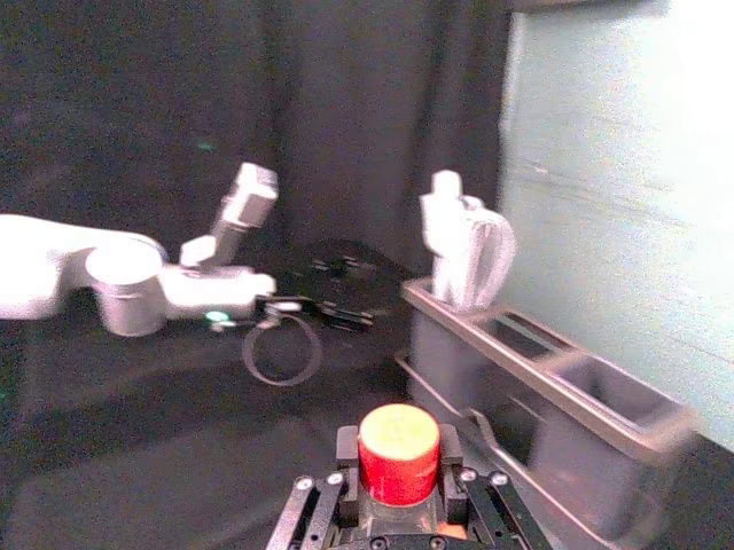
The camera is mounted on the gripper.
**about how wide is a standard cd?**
a standard cd is about 12 centimeters across.

**Depth of the red cap at pixel 399,449 from the viewer (inches)?**
5.3in

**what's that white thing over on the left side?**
it's a white robot arm with a black gripper on the end.

**Looking at this photo, what's the depth of the surface at 674,36 (inches)?**
26.7in

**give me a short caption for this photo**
a blurry robot's-eye view of a work area draped in black fabric.

**camera to the surface at 563,272 distance pls
In inches, please.**
36.2in

**Compute the depth of the surface at 479,334 in camera coordinates. In inches, please.**
13.4in

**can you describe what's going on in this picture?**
a gripper at the bottom holds a clear container with a red top, with another robot arm on the left, a rack of dark bins on the right and black curtains behind.

